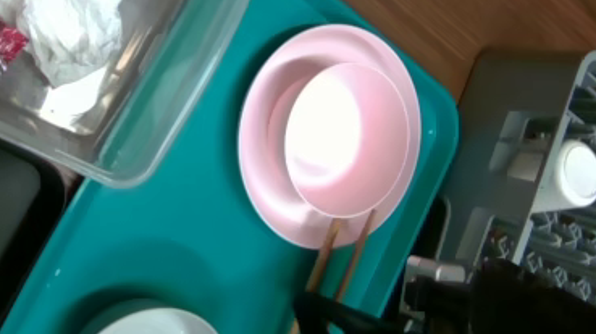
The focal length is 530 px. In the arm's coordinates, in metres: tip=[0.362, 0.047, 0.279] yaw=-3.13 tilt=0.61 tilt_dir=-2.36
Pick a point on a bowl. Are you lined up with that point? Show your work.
Bowl: at (346, 133)
Where the gripper would land if lowered vertically: (45, 138)
Error right in the picture: about 0.260 m
Error up in the picture: about -0.015 m
Picture right, in the arm's axes = (cos(yaw), sin(yaw)) = (cos(-3.13), sin(-3.13)) = (-1.000, -0.012)
Picture up, in the arm's axes = (-sin(yaw), cos(yaw)) = (0.012, -1.000)
Move = error right * picture right + error up * picture up = 0.260 * (-1.000, -0.012) + (-0.015) * (0.012, -1.000) = (-0.260, 0.012) m
New position = tip + move = (0.362, 0.047) + (-0.260, 0.012) = (0.102, 0.059) m
Length of the move = sqrt((-0.260)^2 + 0.012^2) = 0.260 m
Lined up (within 0.02 m)? 0.260 >= 0.02, so no
